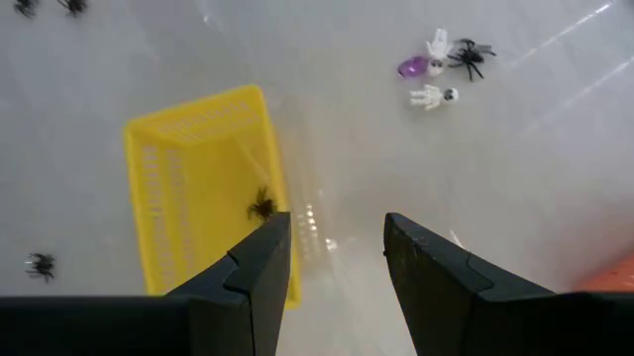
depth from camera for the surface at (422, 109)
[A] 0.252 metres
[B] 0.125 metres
A
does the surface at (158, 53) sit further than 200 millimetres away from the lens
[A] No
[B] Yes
B
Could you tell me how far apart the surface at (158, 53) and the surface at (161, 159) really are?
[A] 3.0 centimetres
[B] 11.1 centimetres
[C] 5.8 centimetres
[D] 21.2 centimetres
B
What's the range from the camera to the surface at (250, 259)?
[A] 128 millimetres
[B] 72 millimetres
B
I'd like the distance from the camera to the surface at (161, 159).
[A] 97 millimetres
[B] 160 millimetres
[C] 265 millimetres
C
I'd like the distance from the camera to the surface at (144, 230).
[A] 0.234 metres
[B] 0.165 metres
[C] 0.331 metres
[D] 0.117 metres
A
